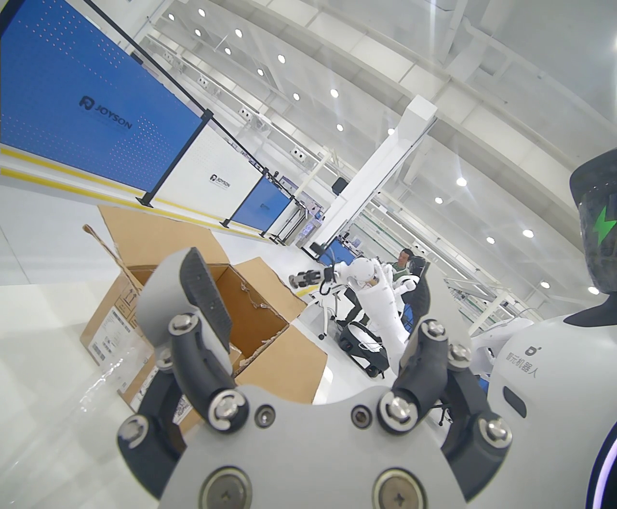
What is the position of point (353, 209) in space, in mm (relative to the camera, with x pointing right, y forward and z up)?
(1202, 7201, 1394)

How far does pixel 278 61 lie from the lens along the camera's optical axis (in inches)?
309.69

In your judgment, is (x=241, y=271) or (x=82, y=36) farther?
(x=82, y=36)

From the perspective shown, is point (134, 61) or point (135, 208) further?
point (135, 208)

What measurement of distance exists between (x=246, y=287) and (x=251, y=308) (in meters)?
0.058

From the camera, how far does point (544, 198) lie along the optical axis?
6.262 meters

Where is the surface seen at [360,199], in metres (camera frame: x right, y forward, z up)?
(1.424, 7.179, 1.707)

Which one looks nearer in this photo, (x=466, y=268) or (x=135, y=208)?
(x=135, y=208)

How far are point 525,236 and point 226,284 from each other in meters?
9.945

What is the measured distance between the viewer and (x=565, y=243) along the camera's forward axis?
6.646 meters

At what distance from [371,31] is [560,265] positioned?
963.5 cm

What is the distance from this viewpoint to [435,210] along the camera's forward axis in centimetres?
873.6

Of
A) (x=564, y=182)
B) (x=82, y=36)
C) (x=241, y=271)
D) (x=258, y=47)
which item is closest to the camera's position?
(x=241, y=271)

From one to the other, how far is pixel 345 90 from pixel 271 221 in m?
6.113

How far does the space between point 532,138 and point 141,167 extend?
8.809 meters

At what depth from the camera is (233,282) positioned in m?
0.628

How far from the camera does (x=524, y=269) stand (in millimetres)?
7816

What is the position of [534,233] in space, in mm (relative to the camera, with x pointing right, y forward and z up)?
(7031, 6998, 685)

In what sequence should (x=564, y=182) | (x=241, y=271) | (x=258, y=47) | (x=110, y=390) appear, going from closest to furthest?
1. (x=110, y=390)
2. (x=241, y=271)
3. (x=564, y=182)
4. (x=258, y=47)

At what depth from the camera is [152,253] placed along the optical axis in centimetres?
40.7

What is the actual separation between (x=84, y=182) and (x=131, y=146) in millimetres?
483

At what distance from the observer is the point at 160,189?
241.3 cm

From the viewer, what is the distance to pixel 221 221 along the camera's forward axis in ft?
11.993
